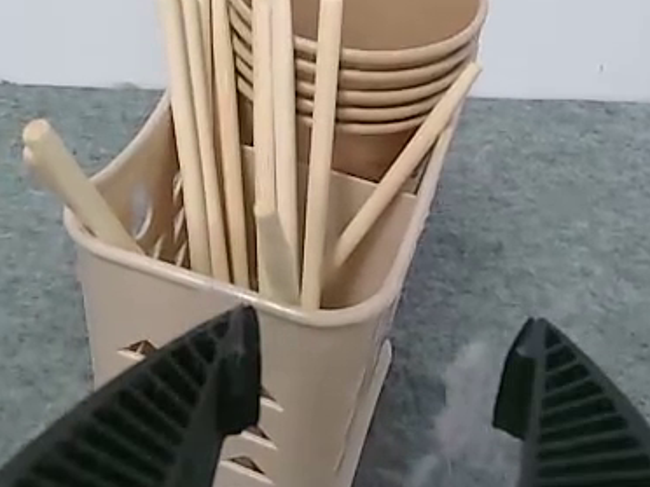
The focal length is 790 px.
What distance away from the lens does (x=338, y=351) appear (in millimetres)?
169

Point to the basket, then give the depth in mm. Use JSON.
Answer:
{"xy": [322, 428], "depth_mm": 191}

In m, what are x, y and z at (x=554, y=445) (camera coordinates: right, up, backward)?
(0.028, -0.024, -0.098)

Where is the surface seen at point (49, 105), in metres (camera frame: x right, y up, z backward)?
(-0.164, 0.082, -0.466)

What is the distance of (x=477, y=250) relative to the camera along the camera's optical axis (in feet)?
1.362

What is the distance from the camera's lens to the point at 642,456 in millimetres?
94

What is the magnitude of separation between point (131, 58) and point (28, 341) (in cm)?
20.7

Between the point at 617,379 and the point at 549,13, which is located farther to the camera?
the point at 549,13

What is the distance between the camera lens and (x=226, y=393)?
0.384ft

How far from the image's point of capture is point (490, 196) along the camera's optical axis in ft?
1.482

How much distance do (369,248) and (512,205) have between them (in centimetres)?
23.2

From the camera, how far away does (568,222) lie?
1.447 feet

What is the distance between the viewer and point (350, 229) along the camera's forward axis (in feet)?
0.744

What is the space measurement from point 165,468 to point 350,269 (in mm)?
148

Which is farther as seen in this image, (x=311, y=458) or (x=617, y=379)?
(x=617, y=379)

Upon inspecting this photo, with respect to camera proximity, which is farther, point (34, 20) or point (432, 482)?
point (34, 20)

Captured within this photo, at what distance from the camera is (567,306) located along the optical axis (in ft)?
1.285

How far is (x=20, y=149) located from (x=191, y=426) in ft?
1.217
